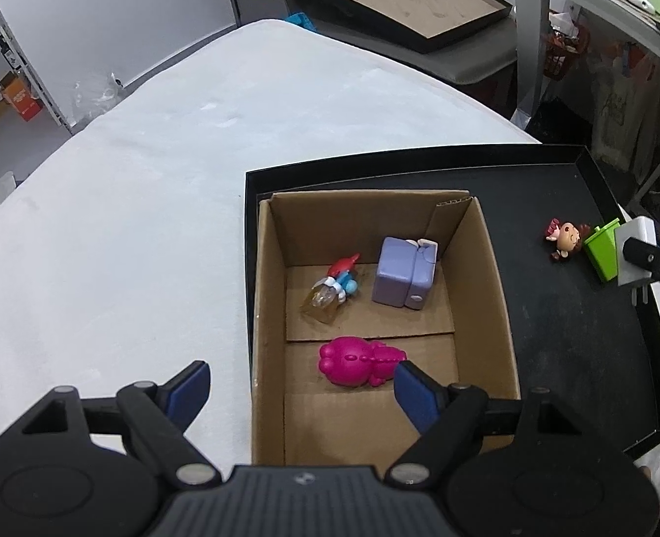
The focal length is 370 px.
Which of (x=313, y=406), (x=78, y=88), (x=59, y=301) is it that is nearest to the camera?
(x=313, y=406)

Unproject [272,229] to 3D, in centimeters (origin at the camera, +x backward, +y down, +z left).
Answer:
(-25.9, -2.8, 4.1)

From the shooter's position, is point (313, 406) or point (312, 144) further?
point (312, 144)

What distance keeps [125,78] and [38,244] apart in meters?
1.212

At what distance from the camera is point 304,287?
0.313 metres

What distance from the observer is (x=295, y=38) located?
543mm

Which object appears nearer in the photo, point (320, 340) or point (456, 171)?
point (320, 340)

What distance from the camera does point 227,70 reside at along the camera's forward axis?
1.693 feet

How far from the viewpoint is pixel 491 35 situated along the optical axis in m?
0.605

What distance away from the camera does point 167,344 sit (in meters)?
0.310

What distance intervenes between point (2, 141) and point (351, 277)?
224.0 centimetres

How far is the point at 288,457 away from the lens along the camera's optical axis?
25.0 cm

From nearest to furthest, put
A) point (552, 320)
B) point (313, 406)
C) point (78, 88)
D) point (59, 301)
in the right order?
point (313, 406) → point (552, 320) → point (59, 301) → point (78, 88)

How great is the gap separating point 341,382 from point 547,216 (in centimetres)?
28.8

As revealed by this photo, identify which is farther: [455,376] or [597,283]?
[597,283]

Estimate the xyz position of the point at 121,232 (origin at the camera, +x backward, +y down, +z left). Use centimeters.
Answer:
(-37.7, -4.3, 24.2)

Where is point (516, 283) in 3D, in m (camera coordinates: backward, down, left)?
(-0.321, 0.014, -0.181)

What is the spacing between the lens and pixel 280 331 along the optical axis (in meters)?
0.272

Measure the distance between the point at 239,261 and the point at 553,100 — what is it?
859 millimetres

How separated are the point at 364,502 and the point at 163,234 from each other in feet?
1.240

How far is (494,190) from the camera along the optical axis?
36.8cm

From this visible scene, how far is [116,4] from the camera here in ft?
3.119

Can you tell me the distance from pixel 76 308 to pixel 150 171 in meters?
0.198
